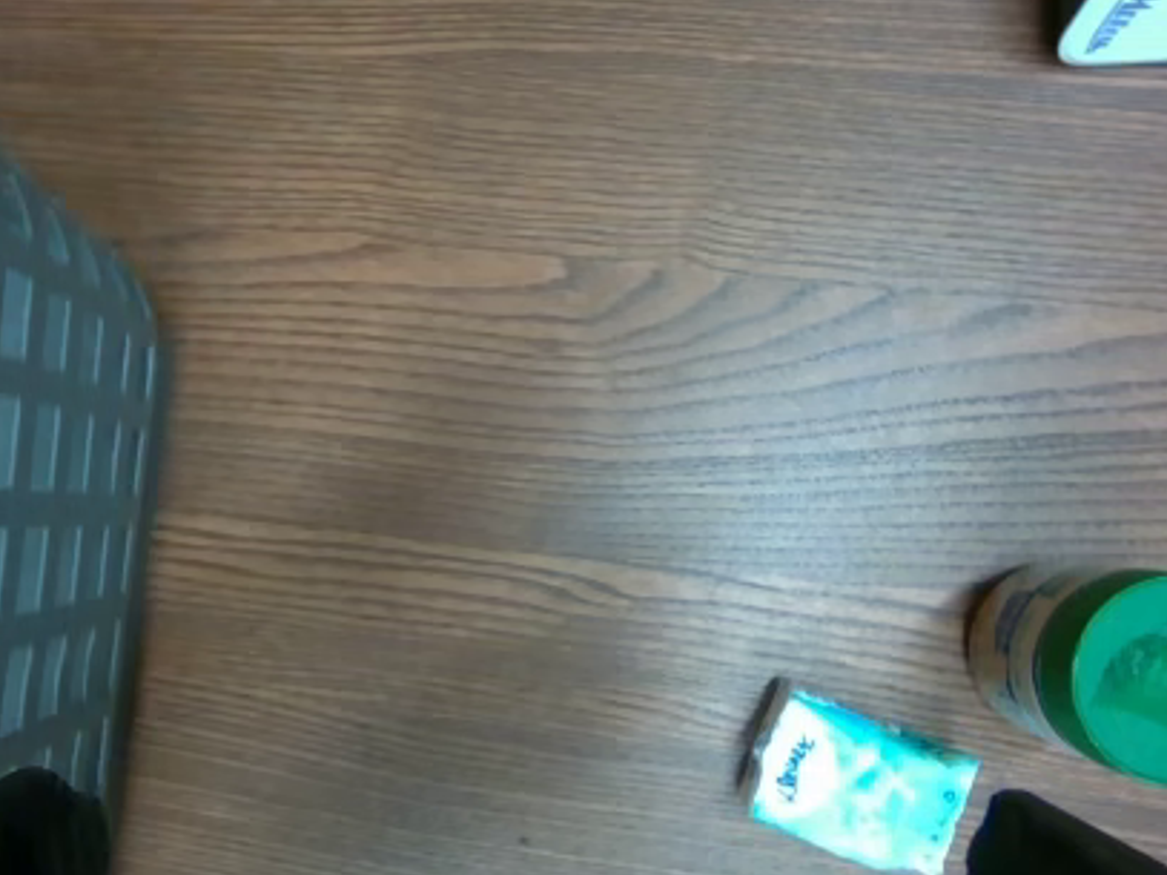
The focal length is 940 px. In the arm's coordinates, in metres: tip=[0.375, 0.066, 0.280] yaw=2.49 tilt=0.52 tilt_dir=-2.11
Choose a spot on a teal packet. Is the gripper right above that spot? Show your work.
Teal packet: pixel (853, 784)
Spot straight below the gripper: (572, 622)
Offset right in the image ≈ 0.104 m
Offset up in the image ≈ -0.056 m
Image right, in the arm's axes = (cos(yaw), sin(yaw)) = (cos(2.49), sin(2.49)) = (-0.795, 0.606)
Image up, in the arm's axes = (-sin(yaw), cos(yaw)) = (-0.606, -0.795)
Move = offset right * image right + offset up * image up = 0.104 * (-0.795, 0.606) + (-0.056) * (-0.606, -0.795) = (-0.049, 0.108) m
New position = tip + move = (0.375, 0.066) + (-0.049, 0.108) = (0.326, 0.174) m
Distance to move = sqrt((-0.049)^2 + 0.108^2) = 0.119 m
Lined up (within 0.02 m)? 0.119 >= 0.02, so no
